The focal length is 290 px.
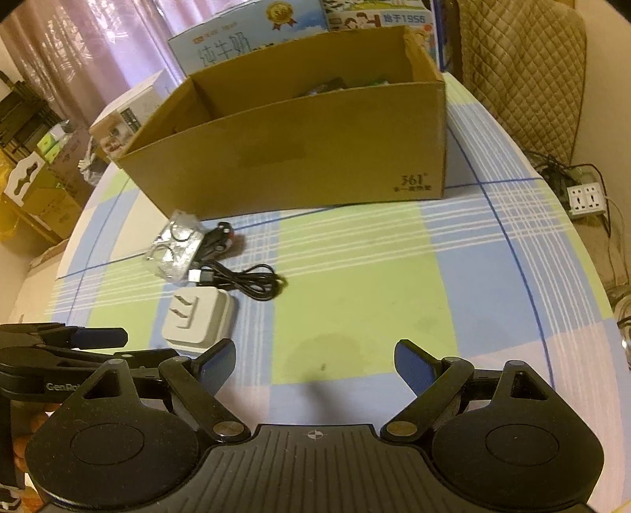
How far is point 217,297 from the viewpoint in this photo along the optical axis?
24.8cm

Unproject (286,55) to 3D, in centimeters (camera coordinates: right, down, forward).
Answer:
(-4.0, -30.3, 32.8)

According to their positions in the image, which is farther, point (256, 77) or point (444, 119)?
point (256, 77)

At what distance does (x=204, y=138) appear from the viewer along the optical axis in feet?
0.76

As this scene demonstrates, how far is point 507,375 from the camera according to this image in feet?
0.23

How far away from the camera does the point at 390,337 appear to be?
21.8cm

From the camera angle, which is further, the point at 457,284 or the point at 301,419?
the point at 457,284

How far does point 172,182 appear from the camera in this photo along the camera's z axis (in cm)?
28.8

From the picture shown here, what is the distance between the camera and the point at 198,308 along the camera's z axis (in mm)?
246

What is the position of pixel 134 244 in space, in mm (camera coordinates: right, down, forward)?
(-265, -43, 374)

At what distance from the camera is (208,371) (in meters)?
0.10

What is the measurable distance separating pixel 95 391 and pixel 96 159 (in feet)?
4.23

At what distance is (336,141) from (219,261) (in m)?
0.17

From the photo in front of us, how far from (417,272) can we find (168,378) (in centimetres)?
21.1

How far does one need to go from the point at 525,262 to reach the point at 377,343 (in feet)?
0.50

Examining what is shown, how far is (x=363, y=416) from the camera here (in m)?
0.19

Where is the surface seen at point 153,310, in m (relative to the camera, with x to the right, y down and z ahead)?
(-0.185, 0.042, 0.299)

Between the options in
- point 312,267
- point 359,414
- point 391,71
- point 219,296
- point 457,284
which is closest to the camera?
point 359,414

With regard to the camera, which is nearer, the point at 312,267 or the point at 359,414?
the point at 359,414

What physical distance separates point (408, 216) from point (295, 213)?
0.12 metres

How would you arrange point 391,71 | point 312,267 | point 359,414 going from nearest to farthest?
1. point 359,414
2. point 312,267
3. point 391,71

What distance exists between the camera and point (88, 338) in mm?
194

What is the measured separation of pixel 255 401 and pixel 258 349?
45mm
